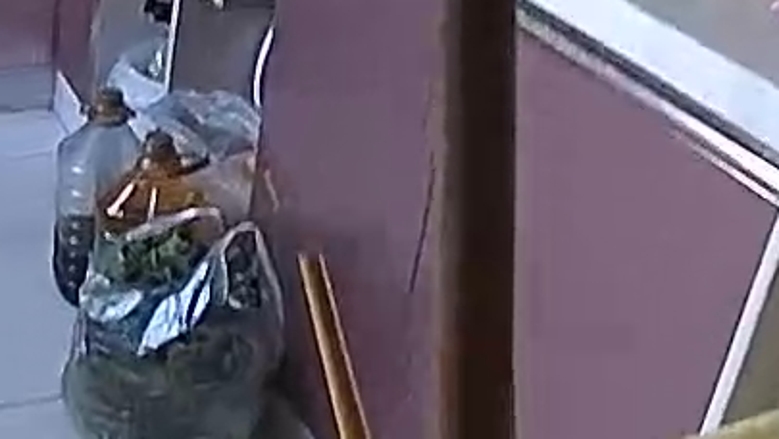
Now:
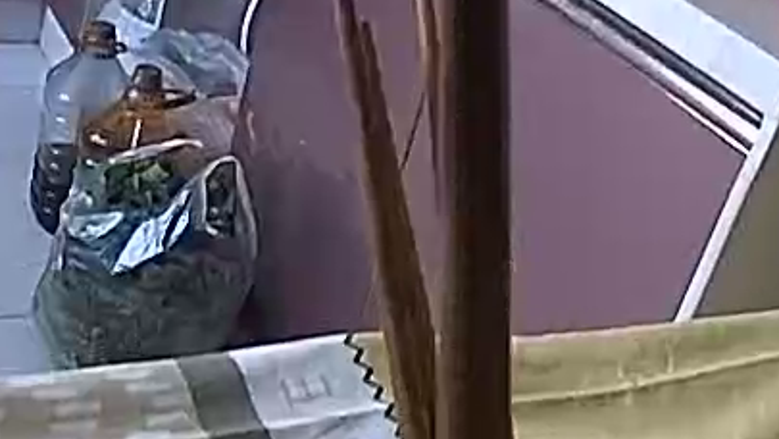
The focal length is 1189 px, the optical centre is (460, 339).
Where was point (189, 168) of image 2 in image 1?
[208, 237]
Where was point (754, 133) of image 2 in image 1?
out of view
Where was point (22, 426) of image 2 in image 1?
out of view
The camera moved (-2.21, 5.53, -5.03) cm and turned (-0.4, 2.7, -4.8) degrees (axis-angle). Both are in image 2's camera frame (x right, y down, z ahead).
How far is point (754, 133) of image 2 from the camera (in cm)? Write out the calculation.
In image 1: out of view, so can't triangulate
Estimated depth ≈ 81.8 cm
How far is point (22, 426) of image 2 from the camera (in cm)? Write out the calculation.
In image 1: out of view, so can't triangulate
Estimated depth ≈ 38.2 cm
